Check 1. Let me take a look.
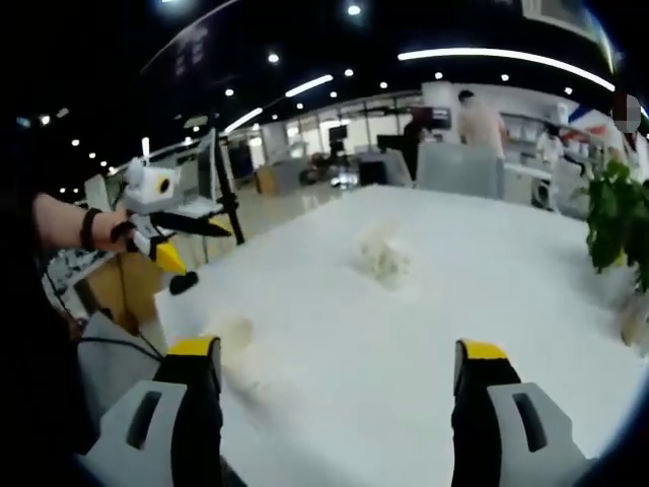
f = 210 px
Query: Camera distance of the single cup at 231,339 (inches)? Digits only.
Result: 7.6
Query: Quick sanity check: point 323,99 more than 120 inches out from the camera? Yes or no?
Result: Yes.
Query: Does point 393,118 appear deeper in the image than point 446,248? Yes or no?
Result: Yes.
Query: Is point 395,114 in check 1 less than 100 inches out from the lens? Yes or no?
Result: No.
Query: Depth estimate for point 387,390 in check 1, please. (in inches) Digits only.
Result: 8.4
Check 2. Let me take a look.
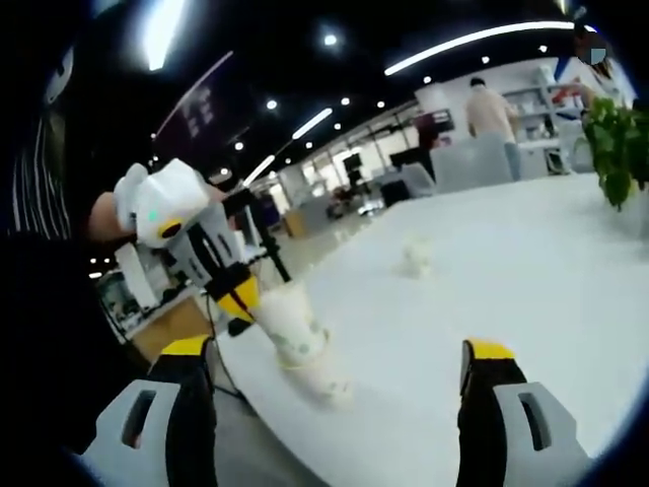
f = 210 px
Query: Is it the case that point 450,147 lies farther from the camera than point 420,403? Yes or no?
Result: Yes.
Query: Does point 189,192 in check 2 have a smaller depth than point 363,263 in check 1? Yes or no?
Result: Yes.
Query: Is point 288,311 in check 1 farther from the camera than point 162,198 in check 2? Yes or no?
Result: Yes.
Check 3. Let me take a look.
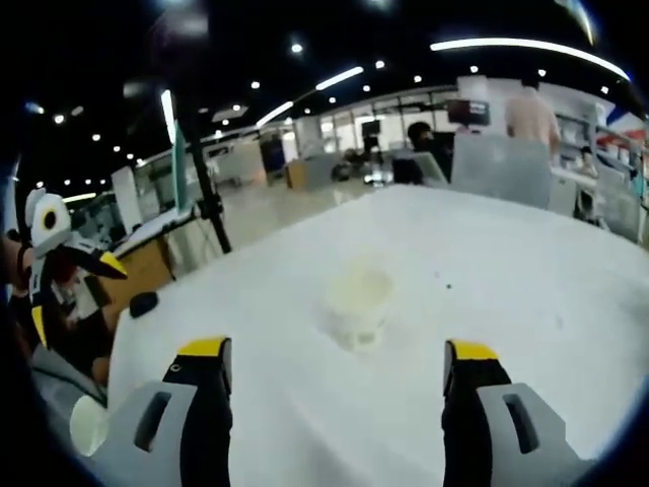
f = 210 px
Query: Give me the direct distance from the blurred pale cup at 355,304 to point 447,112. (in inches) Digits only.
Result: 111.9
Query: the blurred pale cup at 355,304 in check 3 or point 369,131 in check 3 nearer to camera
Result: blurred pale cup at 355,304 in check 3
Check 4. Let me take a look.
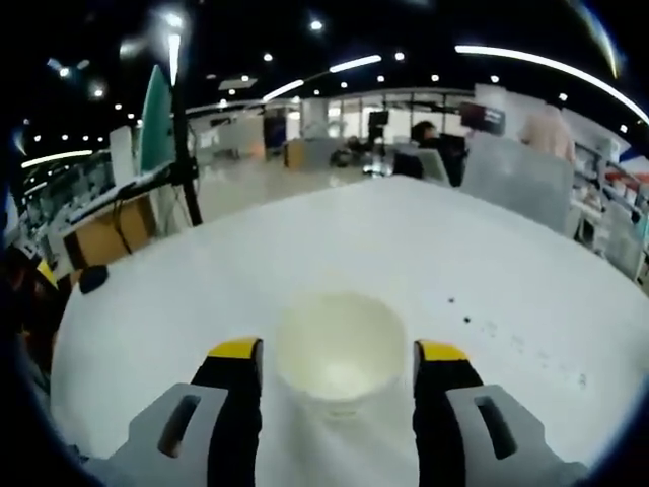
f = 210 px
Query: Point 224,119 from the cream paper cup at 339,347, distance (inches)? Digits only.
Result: 235.4
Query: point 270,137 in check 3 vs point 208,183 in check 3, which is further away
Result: point 270,137 in check 3
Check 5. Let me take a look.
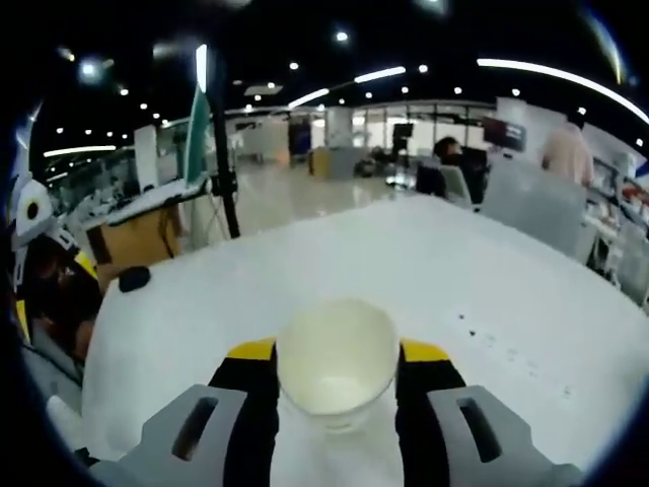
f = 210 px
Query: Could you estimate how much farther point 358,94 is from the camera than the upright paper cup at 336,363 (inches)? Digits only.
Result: 175.4
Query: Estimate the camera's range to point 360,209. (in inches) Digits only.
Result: 27.9
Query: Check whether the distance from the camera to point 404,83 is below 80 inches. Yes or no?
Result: No.
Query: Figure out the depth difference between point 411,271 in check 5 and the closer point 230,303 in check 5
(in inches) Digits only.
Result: 3.2
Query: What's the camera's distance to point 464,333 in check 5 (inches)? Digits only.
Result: 9.7
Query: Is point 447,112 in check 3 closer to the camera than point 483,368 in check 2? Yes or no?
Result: No.
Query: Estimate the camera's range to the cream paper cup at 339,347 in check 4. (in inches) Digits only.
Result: 4.1
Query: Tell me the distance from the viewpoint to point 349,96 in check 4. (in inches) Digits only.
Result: 175.6
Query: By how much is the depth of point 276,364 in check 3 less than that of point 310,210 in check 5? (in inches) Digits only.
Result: 124.3
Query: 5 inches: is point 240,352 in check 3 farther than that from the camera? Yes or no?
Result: Yes.
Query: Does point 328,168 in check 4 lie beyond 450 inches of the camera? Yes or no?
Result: No.
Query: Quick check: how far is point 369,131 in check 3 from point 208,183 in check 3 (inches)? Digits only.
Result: 173.2
